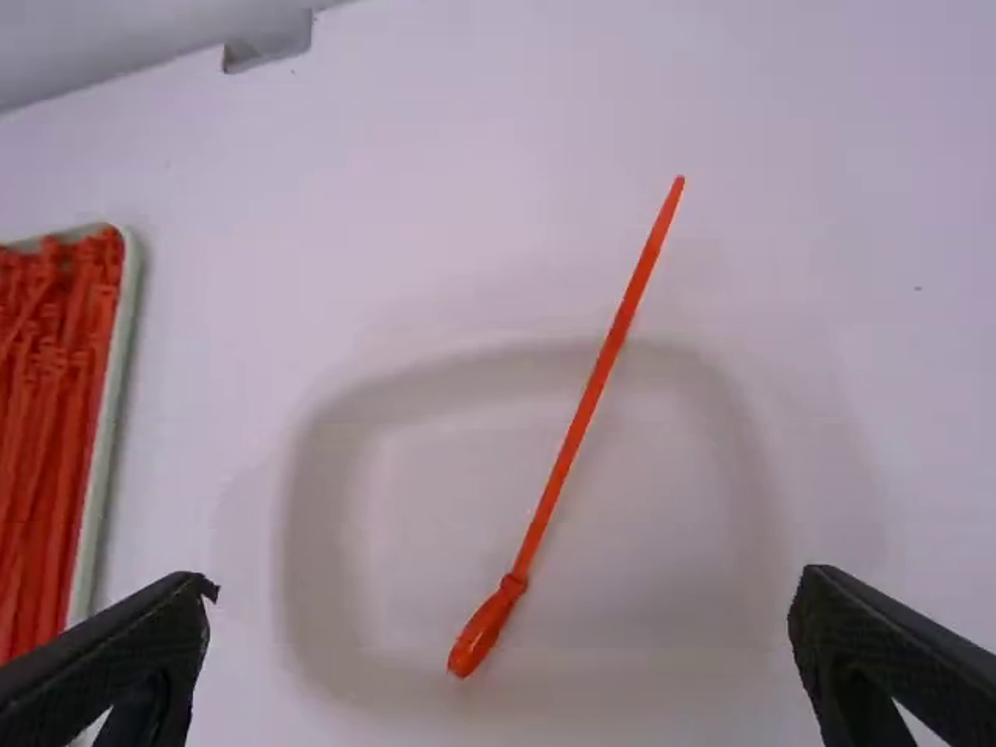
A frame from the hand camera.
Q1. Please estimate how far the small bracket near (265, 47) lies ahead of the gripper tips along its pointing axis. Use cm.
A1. 38.5 cm

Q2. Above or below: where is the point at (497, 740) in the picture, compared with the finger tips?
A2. below

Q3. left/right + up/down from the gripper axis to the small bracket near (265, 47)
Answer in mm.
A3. left 158 mm, up 96 mm

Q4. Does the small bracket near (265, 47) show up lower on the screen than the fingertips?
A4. no

